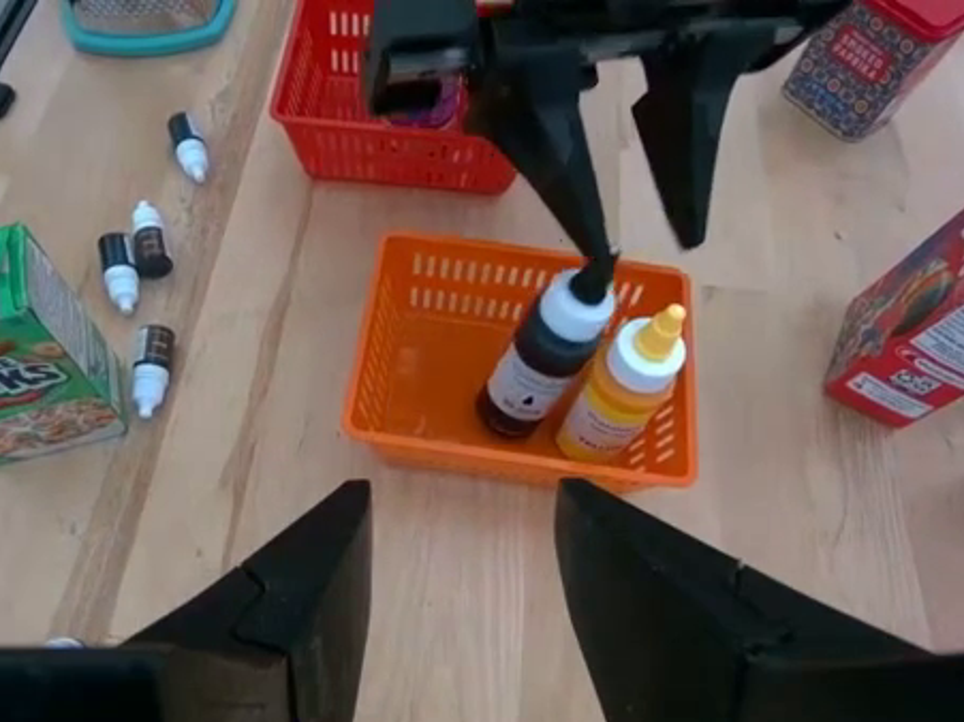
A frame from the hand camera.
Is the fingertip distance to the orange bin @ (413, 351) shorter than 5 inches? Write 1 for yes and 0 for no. 0
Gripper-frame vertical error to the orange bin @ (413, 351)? 2.2 inches down
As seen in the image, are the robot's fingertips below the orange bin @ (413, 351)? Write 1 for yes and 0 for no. 1
